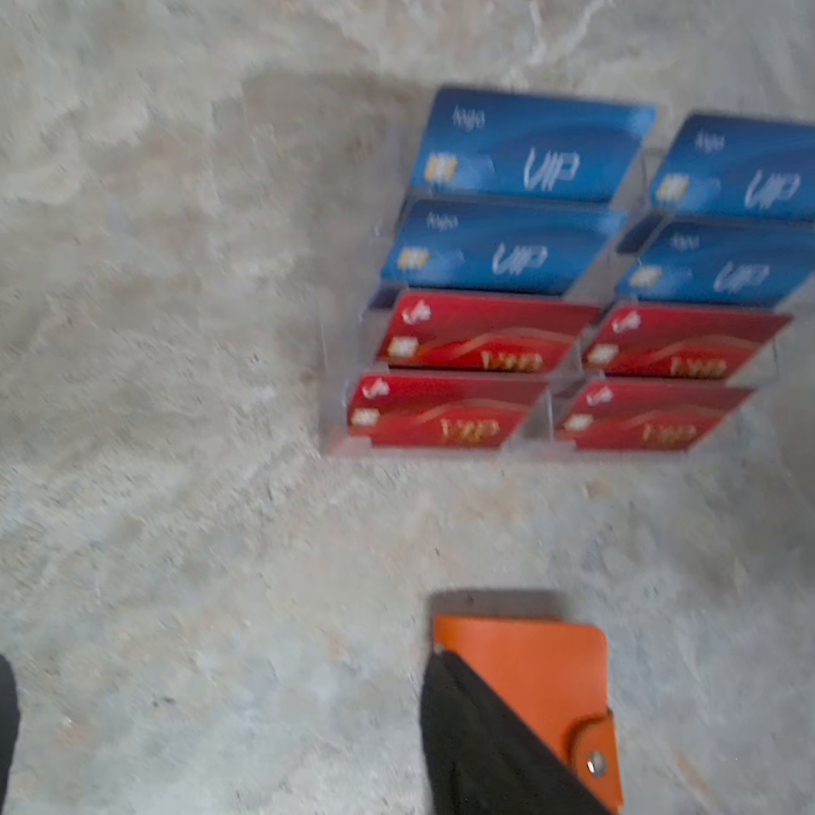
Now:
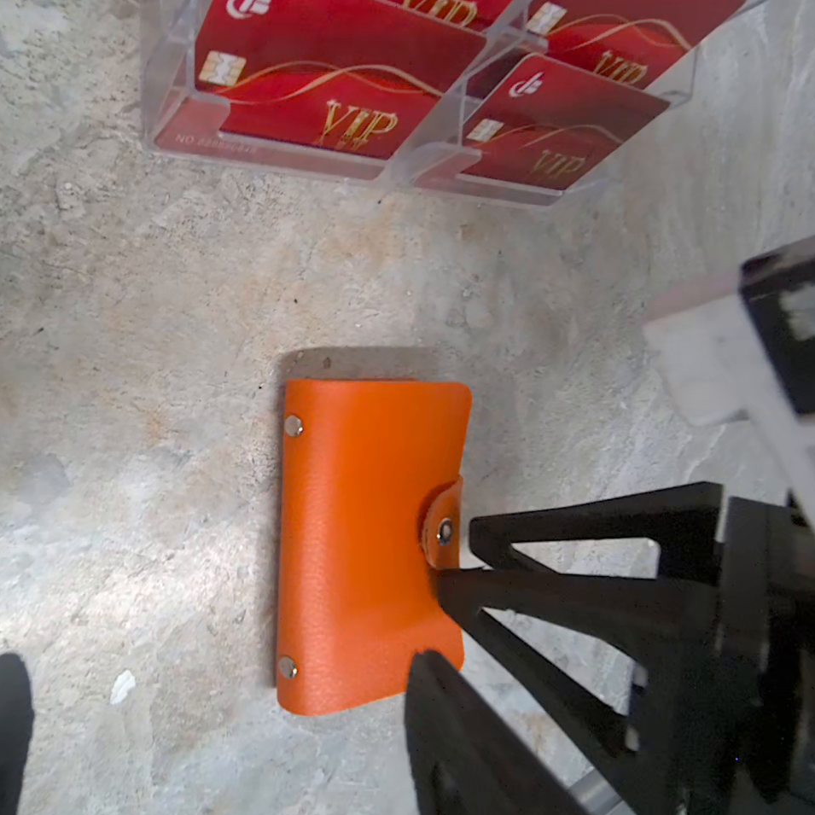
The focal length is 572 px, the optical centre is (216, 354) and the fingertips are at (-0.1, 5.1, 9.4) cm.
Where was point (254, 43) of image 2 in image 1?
[382, 405]
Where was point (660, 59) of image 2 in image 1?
[735, 355]
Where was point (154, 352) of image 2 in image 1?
[332, 590]
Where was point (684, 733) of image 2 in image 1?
out of view
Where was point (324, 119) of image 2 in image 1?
[442, 432]
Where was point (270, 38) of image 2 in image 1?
[392, 401]
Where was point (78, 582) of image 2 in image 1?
[284, 757]
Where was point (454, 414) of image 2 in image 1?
[591, 653]
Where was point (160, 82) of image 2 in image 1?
[330, 417]
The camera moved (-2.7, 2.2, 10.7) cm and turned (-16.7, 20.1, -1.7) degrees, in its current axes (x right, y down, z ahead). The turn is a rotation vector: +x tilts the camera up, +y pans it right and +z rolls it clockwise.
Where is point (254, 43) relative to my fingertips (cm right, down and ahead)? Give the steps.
In image 1: (382, 405)
Lens distortion: small, but non-square pixels can throw off triangulation
Depth by eye ≈ 14.7 cm
Right of the camera ≈ 1.0 cm
Down from the camera ≈ -7.5 cm
From the fingertips = (right, down, depth) - fingertips = (1.0, -7.5, 14.7) - (-0.1, 5.1, 9.4) = (1.1, -12.6, 5.3) cm
Would closing now pinch that exact spot? no
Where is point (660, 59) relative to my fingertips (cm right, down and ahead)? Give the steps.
In image 1: (735, 355)
Lens distortion: small
Without the rotation = (735, 355) rotated by (16.7, -20.1, 1.7) degrees = (461, 210)
Shift in x = 461 - 660 = -199 px
Pixels from centre = 461 - 216 = 245 px
Depth = (focal length · move right - pixels from centre · move ahead) / shift = (572 · (-2.7) - 245 · 10.7) / (-199) = (-1544.4 - 2621.5) / (-199) = -4165.9 / (-199) = 20.9 cm
Right of the camera ≈ 16.4 cm
Down from the camera ≈ -10.1 cm
From the fingertips = (right, down, depth) - fingertips = (16.4, -10.1, 20.9) - (-0.1, 5.1, 9.4) = (16.5, -15.2, 11.5) cm
Would closing now pinch that exact spot? no
